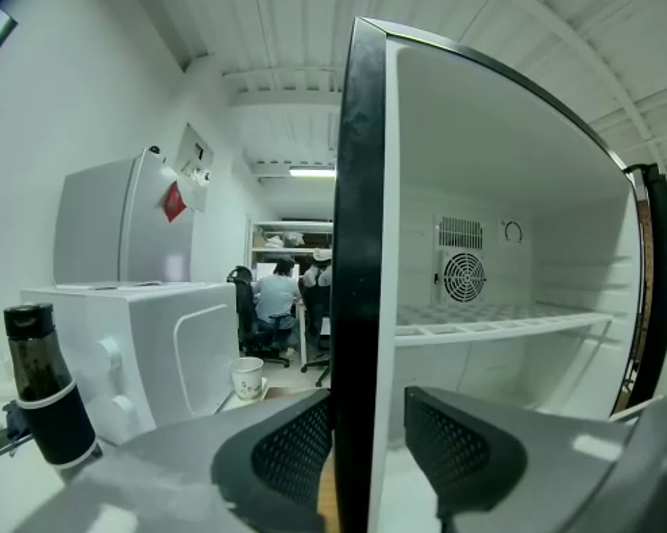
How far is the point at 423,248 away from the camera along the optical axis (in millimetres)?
300

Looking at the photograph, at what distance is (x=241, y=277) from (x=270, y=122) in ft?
6.479

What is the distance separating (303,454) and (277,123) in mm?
3119

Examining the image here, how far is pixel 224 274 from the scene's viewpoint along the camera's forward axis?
2.291 m

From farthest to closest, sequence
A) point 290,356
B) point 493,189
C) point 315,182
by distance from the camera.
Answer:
point 315,182
point 290,356
point 493,189

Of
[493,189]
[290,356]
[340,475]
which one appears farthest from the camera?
[290,356]

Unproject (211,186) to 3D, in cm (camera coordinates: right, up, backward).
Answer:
(-119.6, 78.0, -184.8)

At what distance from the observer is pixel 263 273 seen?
3171mm

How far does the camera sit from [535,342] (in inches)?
10.27

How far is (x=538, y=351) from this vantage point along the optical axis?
0.250m

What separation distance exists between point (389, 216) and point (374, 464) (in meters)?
0.138

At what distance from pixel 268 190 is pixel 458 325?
427.5cm

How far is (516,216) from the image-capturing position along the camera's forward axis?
0.297 metres

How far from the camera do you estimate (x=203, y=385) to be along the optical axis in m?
0.301

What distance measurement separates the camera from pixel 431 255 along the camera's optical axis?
0.299 m

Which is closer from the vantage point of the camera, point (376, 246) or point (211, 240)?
point (376, 246)

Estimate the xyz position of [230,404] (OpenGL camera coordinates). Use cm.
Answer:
(-23.0, -28.3, -36.3)

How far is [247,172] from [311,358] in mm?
3002

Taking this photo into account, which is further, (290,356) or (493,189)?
(290,356)

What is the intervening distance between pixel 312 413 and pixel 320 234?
3.828 metres

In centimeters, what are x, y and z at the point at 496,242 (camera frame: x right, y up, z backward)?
(28.9, 5.1, -29.8)

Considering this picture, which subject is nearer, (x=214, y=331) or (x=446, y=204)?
(x=446, y=204)

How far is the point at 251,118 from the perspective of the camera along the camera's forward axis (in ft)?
7.427
